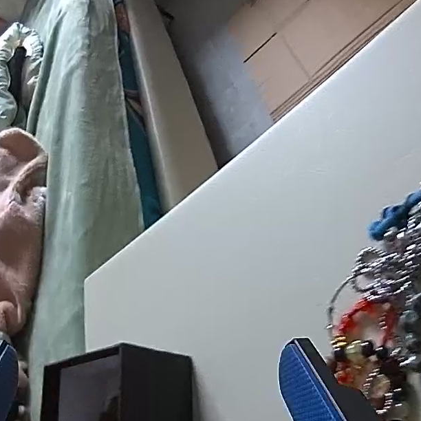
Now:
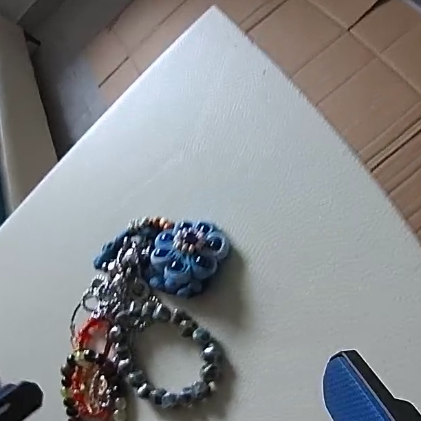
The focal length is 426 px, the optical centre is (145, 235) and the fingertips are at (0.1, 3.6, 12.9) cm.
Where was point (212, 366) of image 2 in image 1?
out of view
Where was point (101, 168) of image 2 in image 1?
[348, 123]
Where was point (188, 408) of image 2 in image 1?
out of view
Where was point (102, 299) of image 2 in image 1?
[383, 276]
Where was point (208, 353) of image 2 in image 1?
out of view
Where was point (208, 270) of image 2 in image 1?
out of view
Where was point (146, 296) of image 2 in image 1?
out of view
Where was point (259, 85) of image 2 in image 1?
out of view
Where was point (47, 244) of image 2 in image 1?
[268, 208]
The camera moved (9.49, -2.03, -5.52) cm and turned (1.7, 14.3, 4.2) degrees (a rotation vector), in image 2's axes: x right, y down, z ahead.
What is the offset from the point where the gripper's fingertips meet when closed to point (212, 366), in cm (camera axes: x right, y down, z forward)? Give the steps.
Same point in image 1: out of view, so can't triangulate
Estimated depth ≈ 19.7 cm
Right of the camera ≈ 3.2 cm
Down from the camera ≈ 6.3 cm
From the fingertips = (right, down, depth) − fingertips = (3.2, 6.3, 19.7) − (0.1, 3.6, 12.9) = (3.1, 2.7, 6.8) cm
Would closing now pinch that exact spot? no
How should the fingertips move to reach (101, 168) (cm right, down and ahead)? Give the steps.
Same point in image 1: (348, 123)
Lens distortion: too large to triangulate
Estimated depth ≈ 30.4 cm
Right of the camera = (x − centre x) × depth / focal length = (101 − 145) × 30.4 / 426 = -3.1 cm
Down from the camera = (y − centre y) × depth / focal length = (168 − 235) × 30.4 / 426 = -4.8 cm
From the fingertips = (right, down, depth) − fingertips = (-3.1, -4.8, 30.4) − (0.1, 3.6, 12.9) = (-3.2, -8.4, 17.5) cm
Would closing now pinch that exact spot? no
